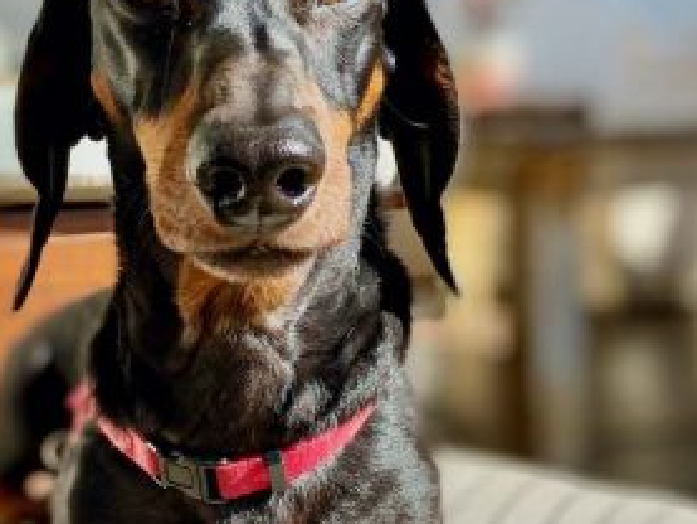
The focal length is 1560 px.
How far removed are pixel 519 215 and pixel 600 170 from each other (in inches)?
5.2

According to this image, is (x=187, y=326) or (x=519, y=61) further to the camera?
(x=519, y=61)

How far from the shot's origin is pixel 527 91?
3.43m

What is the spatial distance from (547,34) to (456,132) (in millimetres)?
2989

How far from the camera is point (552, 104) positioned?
2518mm

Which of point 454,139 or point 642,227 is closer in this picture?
point 454,139

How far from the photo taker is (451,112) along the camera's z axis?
0.64 metres

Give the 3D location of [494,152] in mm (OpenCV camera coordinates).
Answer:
(206, -155, 2224)

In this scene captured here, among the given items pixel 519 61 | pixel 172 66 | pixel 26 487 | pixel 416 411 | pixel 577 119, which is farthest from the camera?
pixel 519 61

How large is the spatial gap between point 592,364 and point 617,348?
7.2 inches

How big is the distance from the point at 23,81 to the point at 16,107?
0.04 feet

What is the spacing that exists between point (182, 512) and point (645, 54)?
130 inches

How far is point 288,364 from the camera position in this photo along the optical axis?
2.04ft

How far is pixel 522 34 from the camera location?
3.50 metres

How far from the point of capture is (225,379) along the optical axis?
24.3 inches

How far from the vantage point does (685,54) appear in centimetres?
384

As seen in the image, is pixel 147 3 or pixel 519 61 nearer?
pixel 147 3

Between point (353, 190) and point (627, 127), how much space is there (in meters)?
1.78

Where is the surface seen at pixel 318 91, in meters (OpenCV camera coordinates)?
(-0.01, -0.06, 0.56)

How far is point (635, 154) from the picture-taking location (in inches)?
88.4

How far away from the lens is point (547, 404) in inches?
88.1

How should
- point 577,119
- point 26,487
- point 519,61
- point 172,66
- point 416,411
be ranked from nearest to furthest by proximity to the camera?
point 172,66
point 416,411
point 26,487
point 577,119
point 519,61

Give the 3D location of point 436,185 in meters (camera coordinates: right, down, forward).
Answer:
(0.04, -0.03, 0.65)
